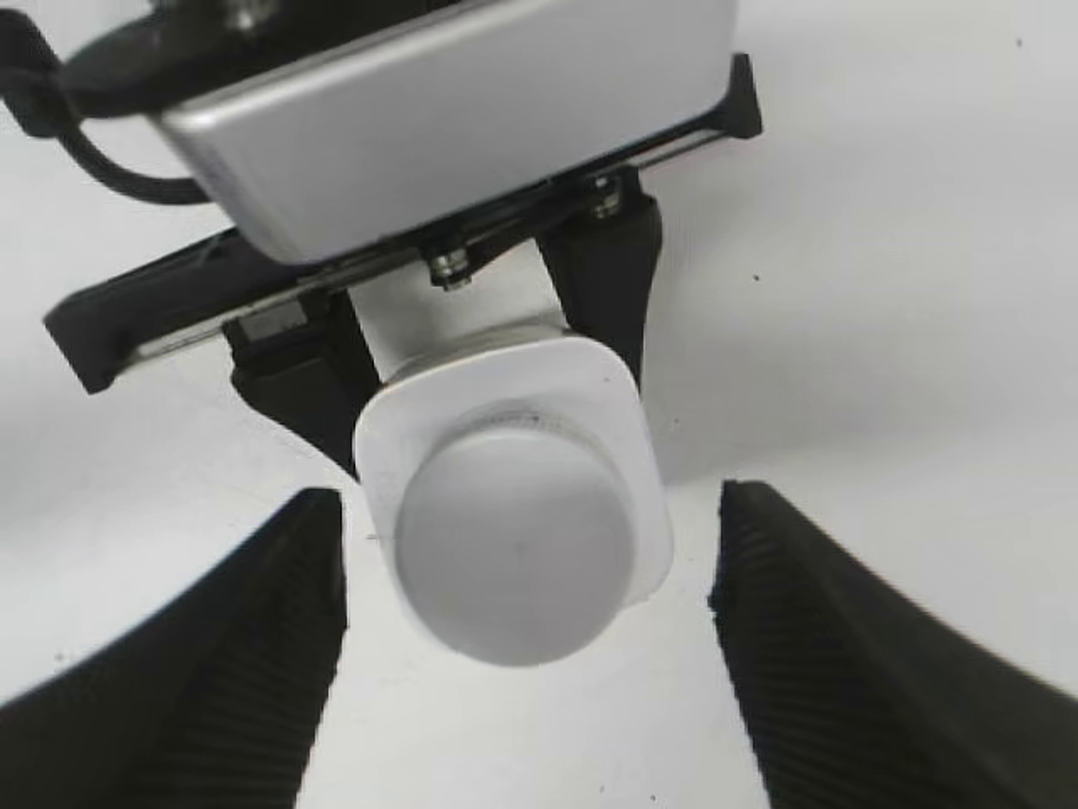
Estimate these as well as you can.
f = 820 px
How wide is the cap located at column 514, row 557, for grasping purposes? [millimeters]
About 39 millimeters.
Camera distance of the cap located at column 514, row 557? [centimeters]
About 13.2 centimeters.
